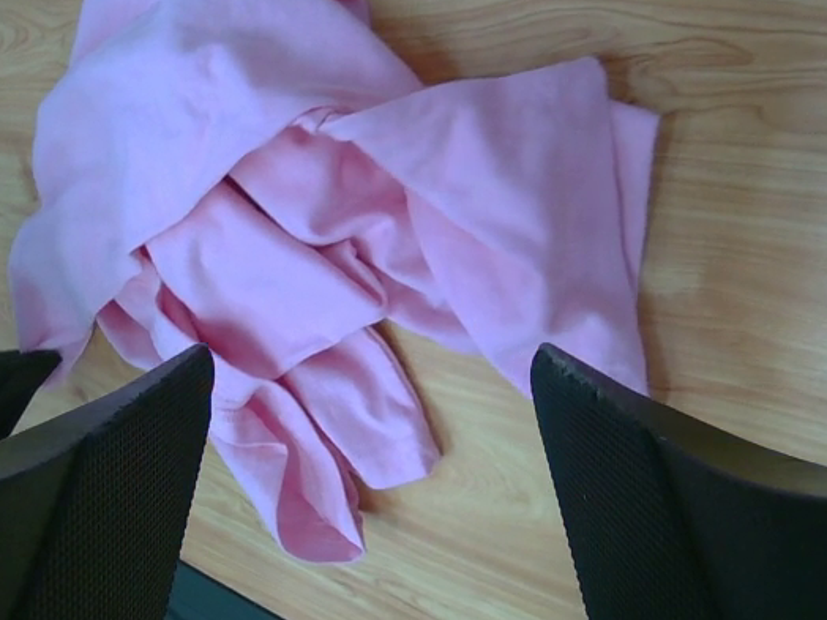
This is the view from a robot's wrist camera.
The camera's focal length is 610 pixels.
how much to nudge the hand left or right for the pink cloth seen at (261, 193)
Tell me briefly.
5.1 cm to the left or so.
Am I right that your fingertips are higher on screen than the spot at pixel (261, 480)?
Yes.
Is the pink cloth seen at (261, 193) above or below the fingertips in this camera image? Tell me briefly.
The pink cloth seen at (261, 193) appears above the fingertips in the camera image.
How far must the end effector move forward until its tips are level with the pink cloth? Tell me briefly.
That'd be 12.2 cm.
